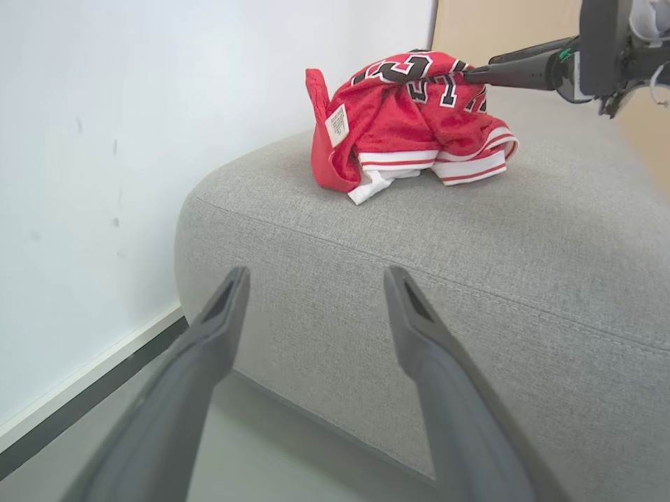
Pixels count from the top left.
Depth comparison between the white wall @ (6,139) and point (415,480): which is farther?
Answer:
point (415,480)
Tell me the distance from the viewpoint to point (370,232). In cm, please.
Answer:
roughly 29.9 cm
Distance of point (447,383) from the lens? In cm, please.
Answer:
roughly 7.3 cm
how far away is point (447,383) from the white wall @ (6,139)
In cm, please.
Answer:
roughly 44.6 cm
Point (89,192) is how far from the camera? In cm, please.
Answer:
roughly 39.5 cm
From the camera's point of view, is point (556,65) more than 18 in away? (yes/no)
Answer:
no
